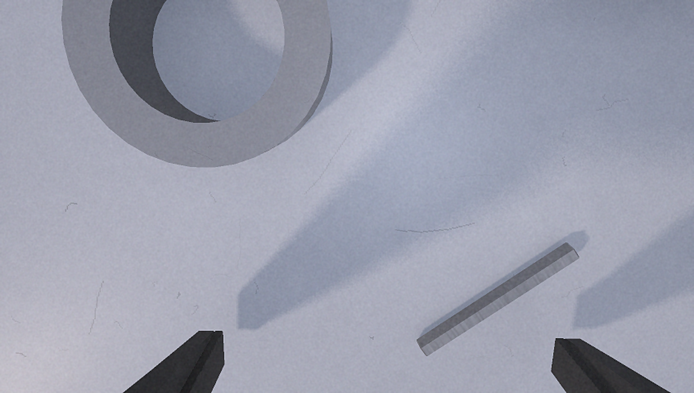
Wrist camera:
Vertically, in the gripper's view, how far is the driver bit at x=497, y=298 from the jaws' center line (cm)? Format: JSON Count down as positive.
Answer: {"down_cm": -1.1}
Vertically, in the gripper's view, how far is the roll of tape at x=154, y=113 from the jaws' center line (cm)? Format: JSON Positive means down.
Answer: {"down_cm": -5.6}
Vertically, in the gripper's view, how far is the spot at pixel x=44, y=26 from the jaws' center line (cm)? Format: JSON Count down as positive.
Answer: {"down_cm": -7.4}
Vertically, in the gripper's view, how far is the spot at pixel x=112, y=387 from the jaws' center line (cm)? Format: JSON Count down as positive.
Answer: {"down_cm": 1.5}
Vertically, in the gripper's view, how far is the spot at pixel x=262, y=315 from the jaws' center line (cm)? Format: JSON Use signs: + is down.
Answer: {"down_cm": -0.5}
